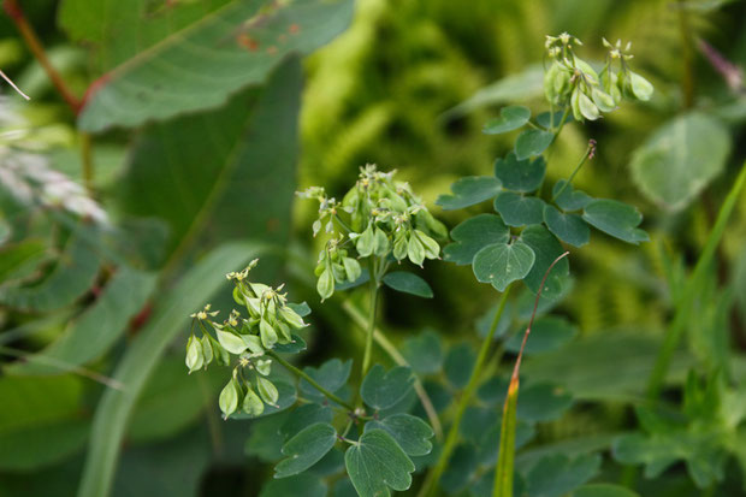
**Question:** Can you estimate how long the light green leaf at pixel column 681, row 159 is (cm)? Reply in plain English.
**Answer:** Around 4.1 cm long.

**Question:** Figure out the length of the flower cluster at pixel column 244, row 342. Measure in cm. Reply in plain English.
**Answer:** I'd put the flower cluster at pixel column 244, row 342 at 3.9 cm.

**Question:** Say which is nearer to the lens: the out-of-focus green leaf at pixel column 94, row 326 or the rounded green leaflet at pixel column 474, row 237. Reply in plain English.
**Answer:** I'd say the rounded green leaflet.

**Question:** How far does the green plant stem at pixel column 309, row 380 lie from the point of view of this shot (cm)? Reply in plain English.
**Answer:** Roughly 26.6 cm.

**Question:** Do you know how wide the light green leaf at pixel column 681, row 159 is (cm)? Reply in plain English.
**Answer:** Probably around 2.9 cm.

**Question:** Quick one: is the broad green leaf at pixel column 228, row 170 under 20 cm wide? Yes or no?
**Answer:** yes

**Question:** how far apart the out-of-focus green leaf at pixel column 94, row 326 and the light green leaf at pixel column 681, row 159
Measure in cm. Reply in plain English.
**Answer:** Around 23.5 cm.

